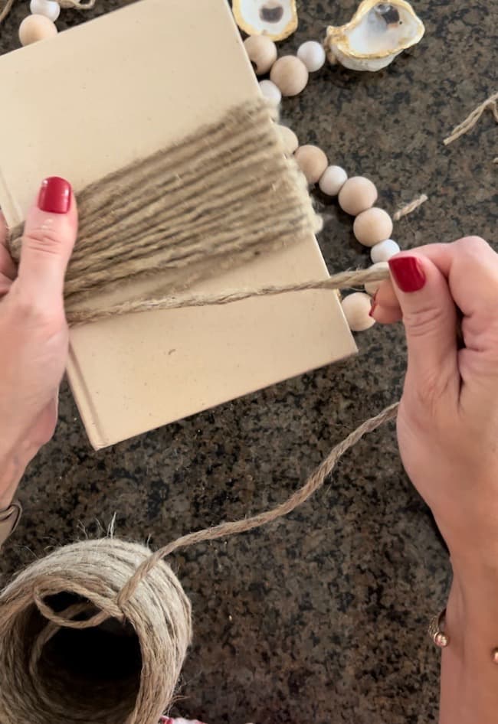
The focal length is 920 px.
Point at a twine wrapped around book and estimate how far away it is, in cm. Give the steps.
Location: (189, 210)
Edges: (17, 259), (295, 162)
Apparent size = √((295 − 17)² + (259 − 162)²) = 294 px
True size ≈ 14.0 cm
Distance from the camera = focal length × true size ÷ apparent size = 920 × 14.0 ÷ 294 = 43.8 cm
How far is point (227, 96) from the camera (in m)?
0.444
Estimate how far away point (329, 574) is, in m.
0.539
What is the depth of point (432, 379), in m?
0.415
